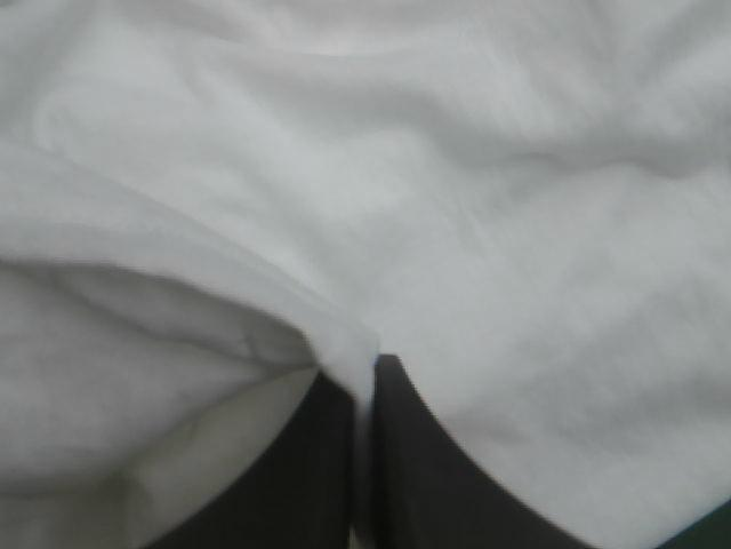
the spot at (x=190, y=523)-to-spot at (x=306, y=412) depth gap (cm) = 2.9
viewer distance to the spot at (x=468, y=459) (cm) = 7.9
estimated depth of the spot at (x=402, y=386) (cm) = 10.1
the spot at (x=290, y=446) camera range (cm) = 8.1
the spot at (x=386, y=370) depth (cm) = 10.7
